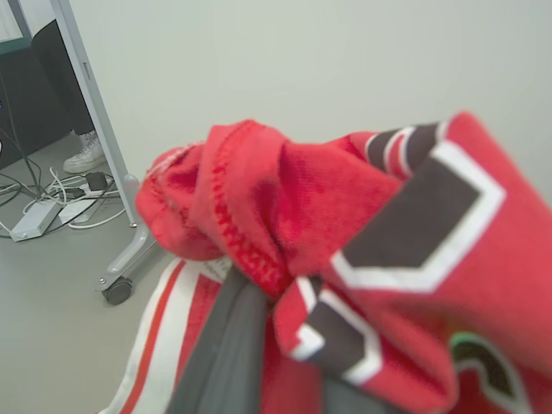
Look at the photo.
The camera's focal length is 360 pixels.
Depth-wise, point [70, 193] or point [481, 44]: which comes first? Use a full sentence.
Looking at point [70, 193] and point [481, 44], the camera sits closer to point [481, 44].
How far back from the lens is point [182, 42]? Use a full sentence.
The distance between the lens and point [182, 42] is 60.6cm.
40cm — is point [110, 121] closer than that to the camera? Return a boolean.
false
